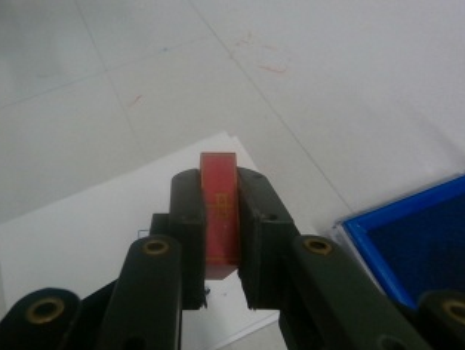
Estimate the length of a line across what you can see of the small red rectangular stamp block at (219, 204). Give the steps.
Real size ≈ 3.9 cm
Edge pixels: (218, 152), (222, 277)
Apparent size = √((222 − 218)² + (277 − 152)²) = 125 px
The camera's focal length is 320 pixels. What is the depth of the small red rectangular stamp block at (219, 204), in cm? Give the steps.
Distance from the camera = focal length × real size / apparent size = 320 × 3.9 / 125 = 10.0 cm
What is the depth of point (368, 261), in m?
0.15
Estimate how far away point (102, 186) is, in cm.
19.6
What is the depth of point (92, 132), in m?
0.22
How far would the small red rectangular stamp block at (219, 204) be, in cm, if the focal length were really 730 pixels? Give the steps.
Distance from the camera = focal length × real size / apparent size = 730 × 3.9 / 125 = 22.8 cm
